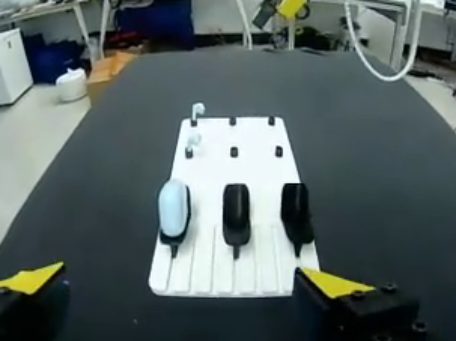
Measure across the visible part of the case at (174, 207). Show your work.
Physical span ≈ 6.3 cm
Edges: (174, 179), (174, 247)
Apparent span = 247 - 179 = 68 px
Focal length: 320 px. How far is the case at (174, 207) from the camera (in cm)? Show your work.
Distance = focal length × physical span / apparent span = 320 × 6.3 / 68 = 29.6 cm
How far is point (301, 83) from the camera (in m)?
0.607
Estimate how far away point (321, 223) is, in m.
0.318
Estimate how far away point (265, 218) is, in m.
0.324
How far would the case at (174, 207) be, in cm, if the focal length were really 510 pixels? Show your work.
Distance = focal length × physical span / apparent span = 510 × 6.3 / 68 = 47.2 cm
